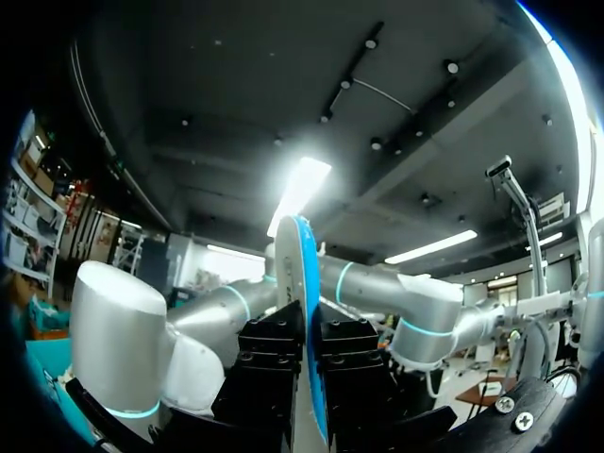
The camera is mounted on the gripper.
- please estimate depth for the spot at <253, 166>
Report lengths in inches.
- That's 100.4 in.
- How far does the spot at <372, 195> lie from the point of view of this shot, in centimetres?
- That's 233.5 cm.
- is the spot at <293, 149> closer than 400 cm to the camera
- yes
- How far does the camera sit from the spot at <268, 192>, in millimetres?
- 2939 mm or so.
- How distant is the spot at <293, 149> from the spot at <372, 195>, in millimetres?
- Looks like 1109 mm.
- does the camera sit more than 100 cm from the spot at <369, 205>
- yes
